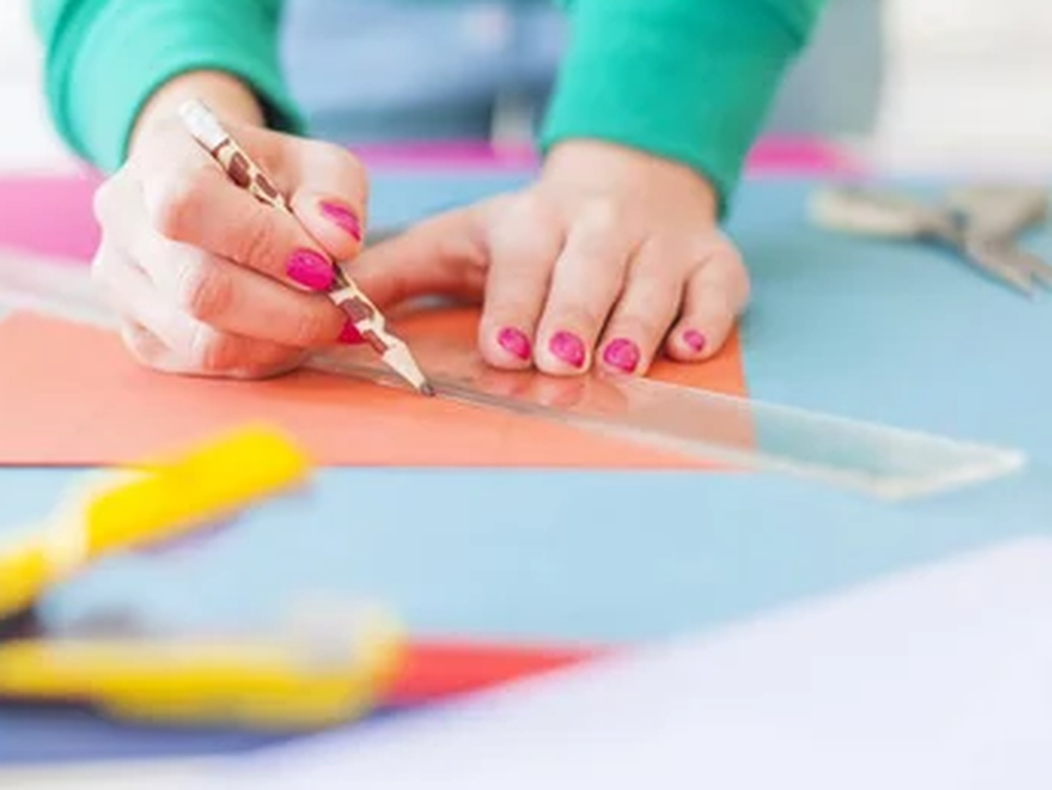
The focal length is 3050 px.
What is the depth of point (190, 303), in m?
1.018
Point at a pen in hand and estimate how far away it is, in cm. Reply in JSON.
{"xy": [279, 199], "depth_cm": 102.6}
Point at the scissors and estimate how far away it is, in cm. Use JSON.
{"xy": [955, 227], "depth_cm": 123.2}
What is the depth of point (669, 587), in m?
0.836
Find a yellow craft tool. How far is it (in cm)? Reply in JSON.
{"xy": [13, 562], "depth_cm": 77.5}
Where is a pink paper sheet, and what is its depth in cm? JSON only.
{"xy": [68, 211], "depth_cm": 134.7}
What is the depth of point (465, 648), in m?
0.796
